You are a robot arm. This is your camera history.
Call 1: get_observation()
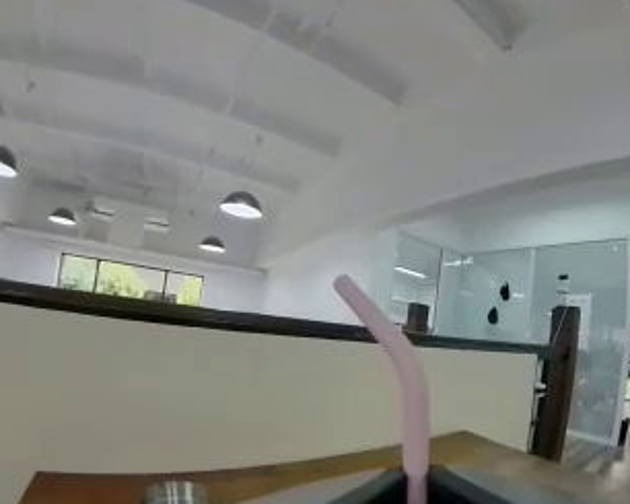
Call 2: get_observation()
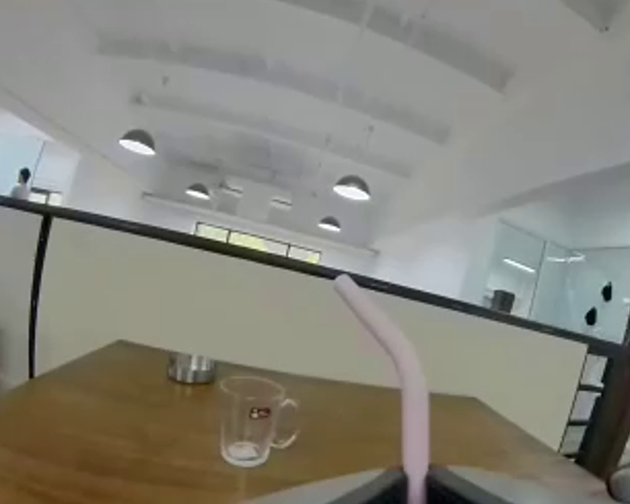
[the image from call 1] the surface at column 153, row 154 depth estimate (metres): 5.15
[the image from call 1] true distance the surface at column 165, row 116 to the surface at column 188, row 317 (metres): 4.81
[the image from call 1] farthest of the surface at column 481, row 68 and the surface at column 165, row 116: surface at column 165, row 116
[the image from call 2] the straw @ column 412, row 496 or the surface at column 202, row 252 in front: straw @ column 412, row 496
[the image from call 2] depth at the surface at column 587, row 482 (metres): 0.30
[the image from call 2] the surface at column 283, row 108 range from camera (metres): 4.99
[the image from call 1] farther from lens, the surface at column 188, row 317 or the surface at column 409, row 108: surface at column 409, row 108
